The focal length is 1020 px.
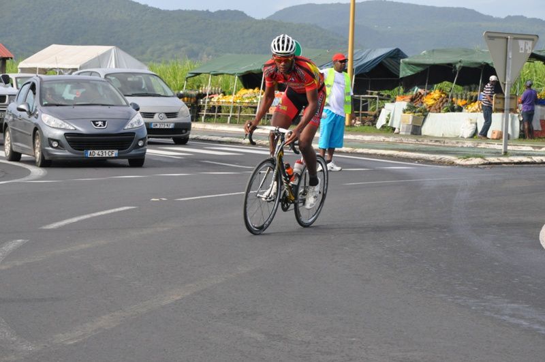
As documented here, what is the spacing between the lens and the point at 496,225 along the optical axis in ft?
34.5

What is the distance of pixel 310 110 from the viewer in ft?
31.9

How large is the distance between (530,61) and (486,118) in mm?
4193

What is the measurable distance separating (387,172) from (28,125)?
6.38 m

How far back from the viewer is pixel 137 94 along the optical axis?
25594 mm

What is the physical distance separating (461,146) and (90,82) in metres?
11.6

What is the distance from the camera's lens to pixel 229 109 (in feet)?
142

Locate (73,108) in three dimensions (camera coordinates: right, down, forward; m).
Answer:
(-3.49, -1.28, 17.88)

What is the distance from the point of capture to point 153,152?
874 inches

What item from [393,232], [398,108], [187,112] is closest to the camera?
[393,232]

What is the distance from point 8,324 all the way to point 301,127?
452 centimetres

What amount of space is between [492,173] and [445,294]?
11025 millimetres

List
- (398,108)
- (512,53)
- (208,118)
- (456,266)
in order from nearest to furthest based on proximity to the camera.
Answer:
(456,266) → (512,53) → (398,108) → (208,118)

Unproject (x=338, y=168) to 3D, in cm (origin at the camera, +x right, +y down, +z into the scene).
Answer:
(115, -23, 1772)

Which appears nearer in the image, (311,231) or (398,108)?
(311,231)

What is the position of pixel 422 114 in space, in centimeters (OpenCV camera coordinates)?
(481, -213, 3272)

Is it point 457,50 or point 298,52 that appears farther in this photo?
point 457,50

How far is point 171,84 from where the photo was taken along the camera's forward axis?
51469mm

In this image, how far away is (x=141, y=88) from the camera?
26.0 metres

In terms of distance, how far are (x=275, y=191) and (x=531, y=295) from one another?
3482mm

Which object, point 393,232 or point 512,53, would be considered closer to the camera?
point 393,232

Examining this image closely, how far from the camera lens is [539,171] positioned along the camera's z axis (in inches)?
712

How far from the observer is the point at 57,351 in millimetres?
5242
